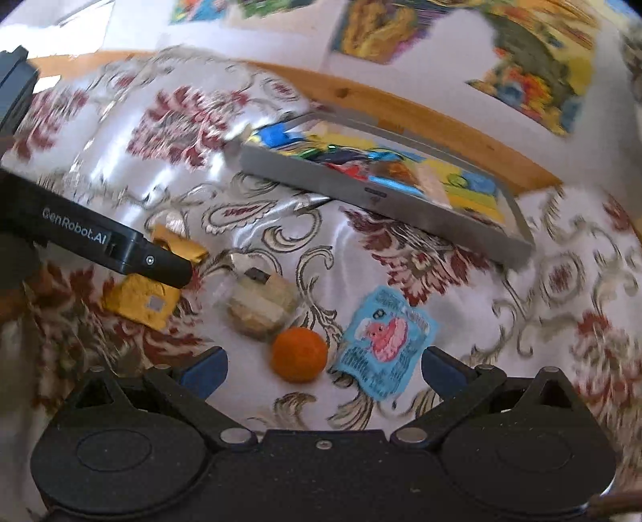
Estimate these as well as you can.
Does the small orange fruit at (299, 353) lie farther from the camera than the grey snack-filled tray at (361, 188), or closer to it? Closer
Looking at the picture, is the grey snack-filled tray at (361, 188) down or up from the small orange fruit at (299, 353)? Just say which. Up
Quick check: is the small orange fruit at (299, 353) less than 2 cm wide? No
